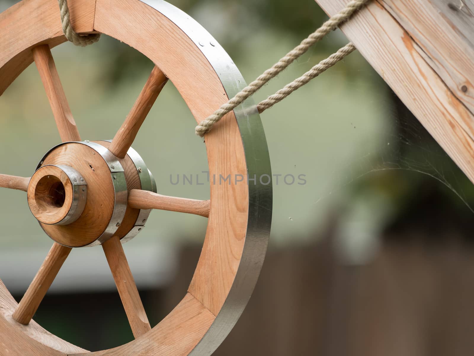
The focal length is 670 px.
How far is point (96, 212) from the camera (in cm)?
75.4
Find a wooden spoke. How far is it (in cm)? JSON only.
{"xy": [126, 286], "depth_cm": 76.5}
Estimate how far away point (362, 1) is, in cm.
57.7
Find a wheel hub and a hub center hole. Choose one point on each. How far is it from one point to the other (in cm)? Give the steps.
Wheel hub: at (88, 193), depth ~ 75.7 cm
Hub center hole: at (49, 194), depth ~ 77.5 cm
Offset across the image ~ 4.8 cm
Depth offset = 77.5 - 75.7 = 1.8 cm
Distance = sqrt(offset across the image**2 + depth offset**2) = sqrt(4.8**2 + 1.8**2) = 5.1 cm
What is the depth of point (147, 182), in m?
0.79
